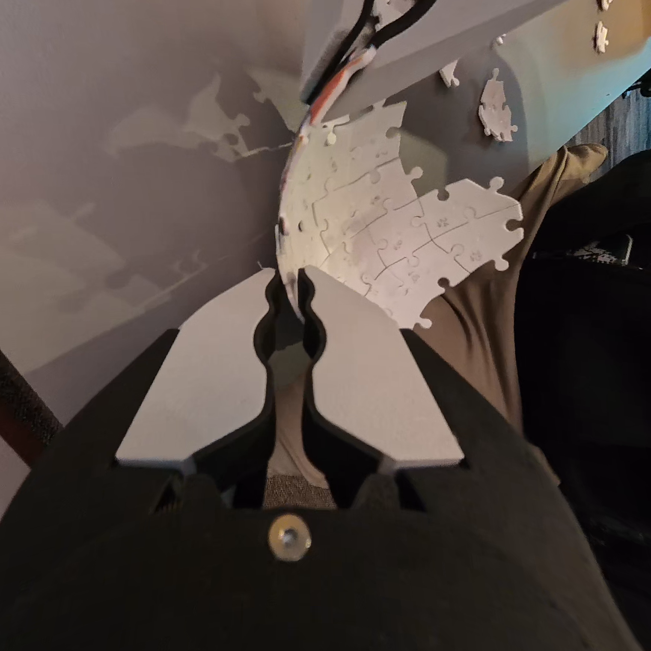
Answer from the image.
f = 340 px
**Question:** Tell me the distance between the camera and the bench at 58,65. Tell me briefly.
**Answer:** Estimated at 88 mm.

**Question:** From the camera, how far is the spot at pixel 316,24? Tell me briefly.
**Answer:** 83 mm.

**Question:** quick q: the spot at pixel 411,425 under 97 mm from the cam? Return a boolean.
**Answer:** True

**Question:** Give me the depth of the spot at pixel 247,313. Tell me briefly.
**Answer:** That's 98 mm.

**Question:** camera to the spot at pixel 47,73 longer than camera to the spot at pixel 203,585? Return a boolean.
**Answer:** True

